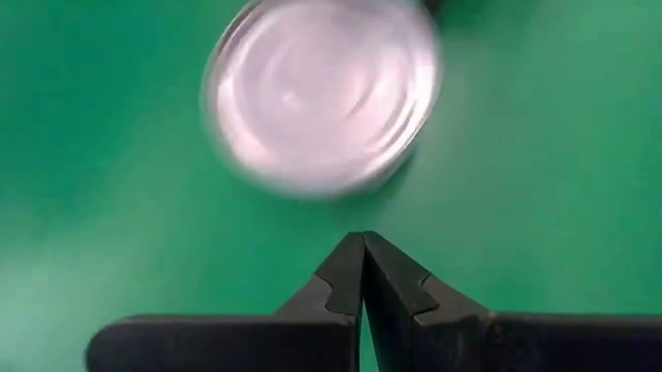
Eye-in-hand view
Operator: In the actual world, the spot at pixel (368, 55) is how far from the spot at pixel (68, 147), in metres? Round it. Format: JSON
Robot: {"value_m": 0.16}
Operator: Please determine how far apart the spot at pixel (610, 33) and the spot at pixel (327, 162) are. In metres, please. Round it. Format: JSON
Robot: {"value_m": 0.14}
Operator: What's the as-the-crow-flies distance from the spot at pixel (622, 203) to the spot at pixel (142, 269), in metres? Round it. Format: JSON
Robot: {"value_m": 0.21}
